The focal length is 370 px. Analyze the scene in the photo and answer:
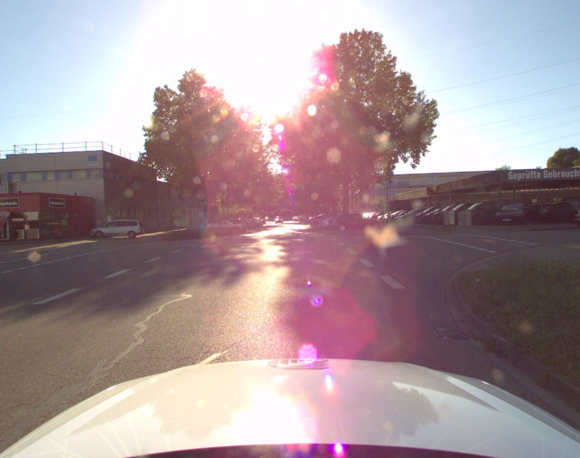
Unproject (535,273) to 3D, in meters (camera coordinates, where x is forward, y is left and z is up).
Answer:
(6.67, -4.38, -0.79)

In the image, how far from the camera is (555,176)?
28.4 meters

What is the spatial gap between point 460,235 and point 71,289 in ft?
60.0

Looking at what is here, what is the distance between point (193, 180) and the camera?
4084 centimetres

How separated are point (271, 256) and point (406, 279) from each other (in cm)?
591

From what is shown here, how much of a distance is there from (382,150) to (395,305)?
113 feet

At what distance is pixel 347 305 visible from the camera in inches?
256

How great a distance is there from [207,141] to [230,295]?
1559 inches

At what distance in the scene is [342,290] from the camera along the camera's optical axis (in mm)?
7664

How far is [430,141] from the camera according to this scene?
1640 inches

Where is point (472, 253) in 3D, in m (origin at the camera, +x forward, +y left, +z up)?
(12.64, -6.17, -0.82)

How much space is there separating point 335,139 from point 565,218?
726 inches

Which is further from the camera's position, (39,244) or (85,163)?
(85,163)

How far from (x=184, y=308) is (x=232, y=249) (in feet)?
31.5

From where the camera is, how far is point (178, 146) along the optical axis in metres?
43.8

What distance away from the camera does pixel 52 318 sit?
651 cm

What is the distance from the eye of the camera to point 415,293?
24.0 ft

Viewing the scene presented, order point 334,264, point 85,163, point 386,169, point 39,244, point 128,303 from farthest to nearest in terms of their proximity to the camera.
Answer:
point 386,169 > point 85,163 > point 39,244 > point 334,264 > point 128,303

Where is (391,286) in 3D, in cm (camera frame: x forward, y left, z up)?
(802, -218, -120)

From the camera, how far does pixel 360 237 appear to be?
22.4m

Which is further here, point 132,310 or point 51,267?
point 51,267

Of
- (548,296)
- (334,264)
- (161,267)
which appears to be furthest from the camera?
(161,267)

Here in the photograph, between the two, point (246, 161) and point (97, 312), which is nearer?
point (97, 312)
